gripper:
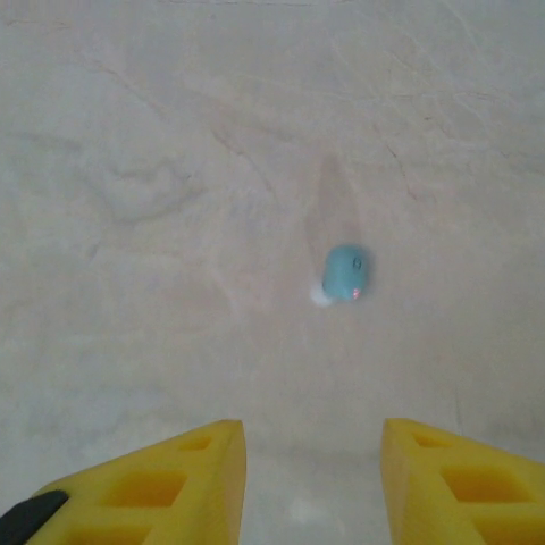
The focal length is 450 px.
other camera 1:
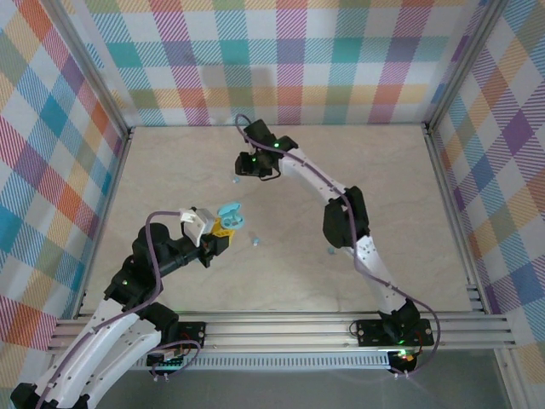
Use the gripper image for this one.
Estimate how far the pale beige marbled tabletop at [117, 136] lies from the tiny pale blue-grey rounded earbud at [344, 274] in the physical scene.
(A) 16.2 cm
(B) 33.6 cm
(A) 16.2 cm
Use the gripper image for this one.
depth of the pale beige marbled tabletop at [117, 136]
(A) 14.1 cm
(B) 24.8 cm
(B) 24.8 cm
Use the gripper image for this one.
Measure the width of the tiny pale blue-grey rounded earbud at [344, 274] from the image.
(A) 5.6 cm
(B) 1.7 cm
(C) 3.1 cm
(B) 1.7 cm
